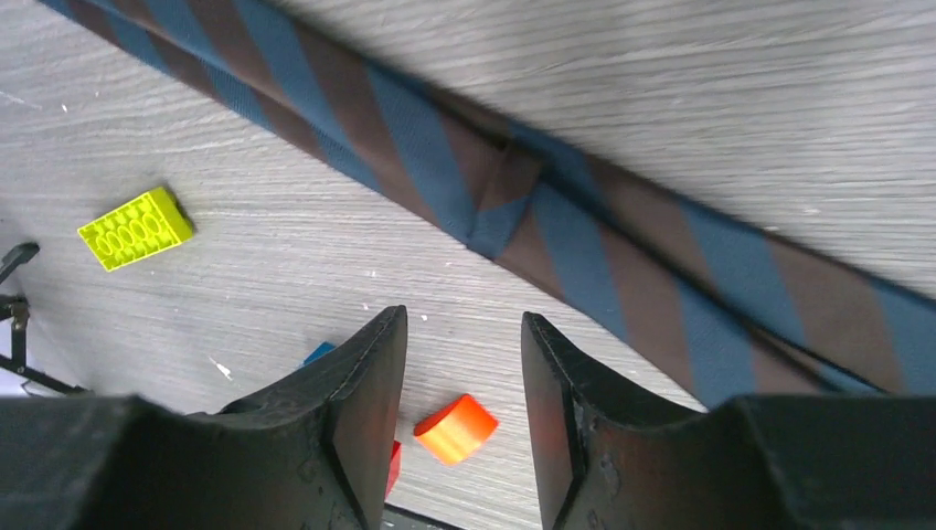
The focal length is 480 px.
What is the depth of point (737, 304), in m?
0.162
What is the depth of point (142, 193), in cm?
27.9
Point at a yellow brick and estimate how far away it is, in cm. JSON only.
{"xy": [145, 226], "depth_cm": 27.3}
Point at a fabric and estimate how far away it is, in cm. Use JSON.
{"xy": [752, 317], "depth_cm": 16.3}
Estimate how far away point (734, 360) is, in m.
0.166
